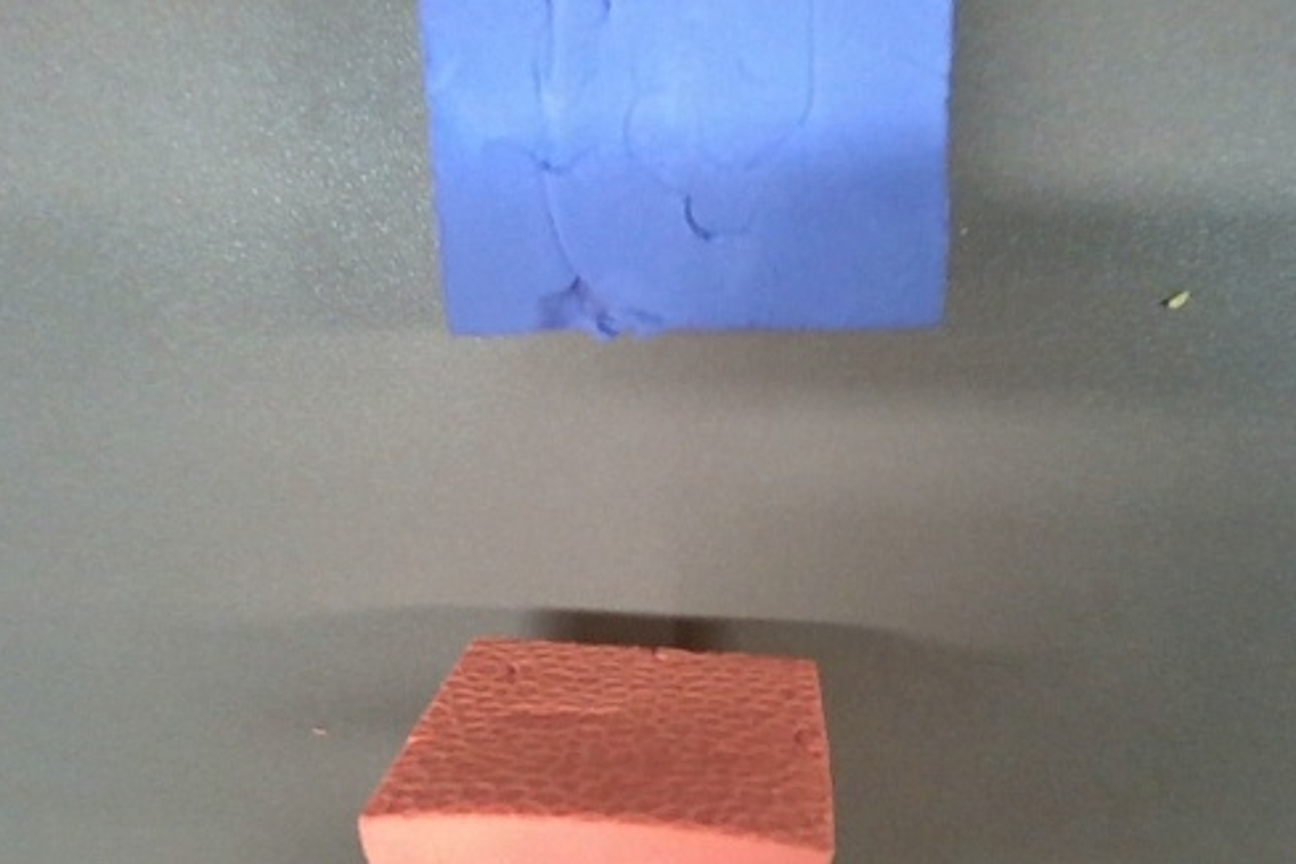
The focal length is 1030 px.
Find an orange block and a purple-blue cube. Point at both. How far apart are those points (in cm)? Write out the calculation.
Orange block: at (605, 769), depth ~ 13.8 cm
Purple-blue cube: at (690, 128), depth ~ 11.8 cm
Gap in the image plane ~ 7.8 cm
Depth gap = 13.8 - 11.8 = 2.0 cm
Straight-line distance = sqrt(gap in the image plane**2 + depth gap**2) = sqrt(7.8**2 + 2.0**2) = 8.1 cm
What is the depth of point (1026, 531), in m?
0.19
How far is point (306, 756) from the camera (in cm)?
21.3
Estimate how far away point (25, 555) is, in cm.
20.2
